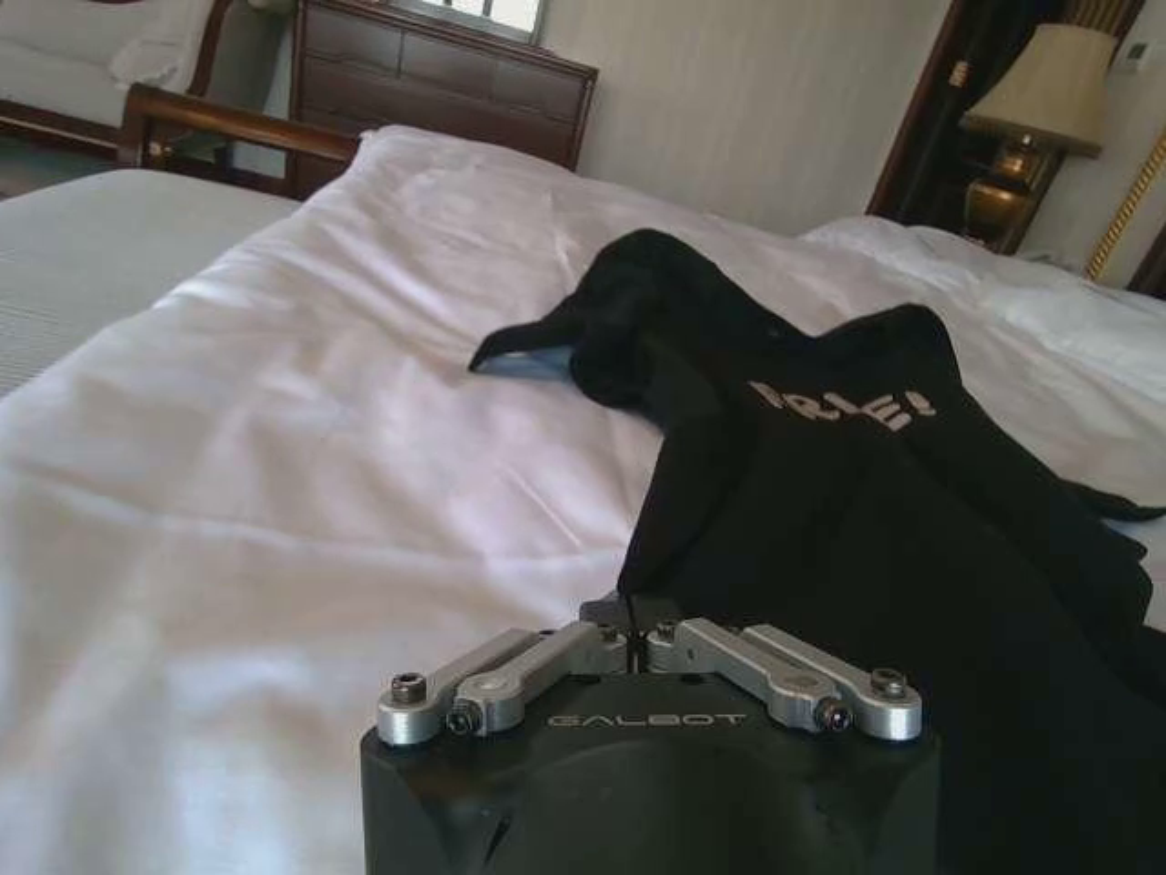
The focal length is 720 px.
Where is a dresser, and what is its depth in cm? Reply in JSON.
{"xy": [378, 64], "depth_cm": 271.4}
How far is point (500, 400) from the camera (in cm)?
40.7
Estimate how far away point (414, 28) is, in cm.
267.0
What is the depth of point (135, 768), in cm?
18.7
